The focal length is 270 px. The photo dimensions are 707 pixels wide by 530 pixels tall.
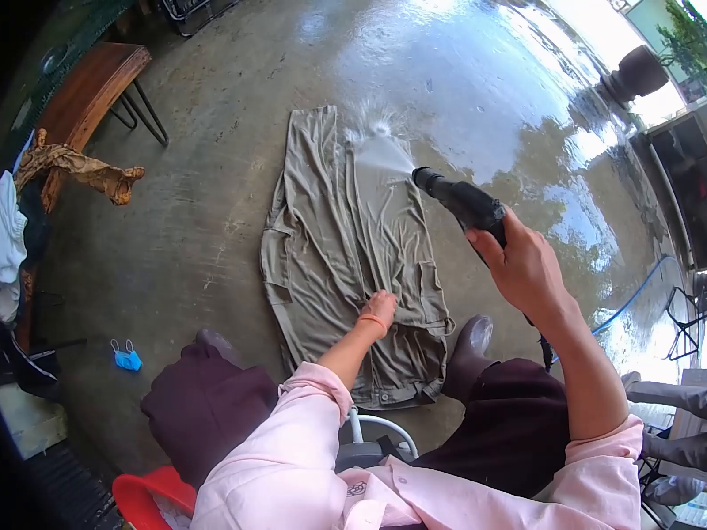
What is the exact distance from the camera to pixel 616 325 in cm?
74.1

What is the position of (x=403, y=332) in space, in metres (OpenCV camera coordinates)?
(0.123, 0.170, 0.666)

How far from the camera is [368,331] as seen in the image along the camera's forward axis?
50.9 centimetres

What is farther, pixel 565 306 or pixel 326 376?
pixel 326 376

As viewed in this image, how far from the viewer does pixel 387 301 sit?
1.937ft

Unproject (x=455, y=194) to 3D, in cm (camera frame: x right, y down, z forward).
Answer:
(10.0, -7.0, 25.2)

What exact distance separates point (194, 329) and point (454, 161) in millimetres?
898

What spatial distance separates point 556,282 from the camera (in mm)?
207

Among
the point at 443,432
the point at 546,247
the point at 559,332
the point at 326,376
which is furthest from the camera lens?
the point at 443,432

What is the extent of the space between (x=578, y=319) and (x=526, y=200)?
71.4cm

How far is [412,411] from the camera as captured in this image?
65.4cm

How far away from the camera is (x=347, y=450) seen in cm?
45.3

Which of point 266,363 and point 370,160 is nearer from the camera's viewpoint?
point 266,363

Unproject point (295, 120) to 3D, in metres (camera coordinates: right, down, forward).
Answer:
(-0.184, -0.426, 0.718)

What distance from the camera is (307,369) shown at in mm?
357

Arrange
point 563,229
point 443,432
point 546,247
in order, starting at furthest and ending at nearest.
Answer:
point 563,229
point 443,432
point 546,247

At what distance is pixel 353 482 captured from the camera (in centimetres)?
21.8

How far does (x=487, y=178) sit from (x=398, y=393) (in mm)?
691

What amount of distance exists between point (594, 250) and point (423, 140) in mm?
813

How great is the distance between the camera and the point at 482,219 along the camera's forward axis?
0.734ft

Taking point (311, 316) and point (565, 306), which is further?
point (311, 316)

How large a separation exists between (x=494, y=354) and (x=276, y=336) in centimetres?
61.0

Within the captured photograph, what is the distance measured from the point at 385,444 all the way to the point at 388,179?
25.76 inches
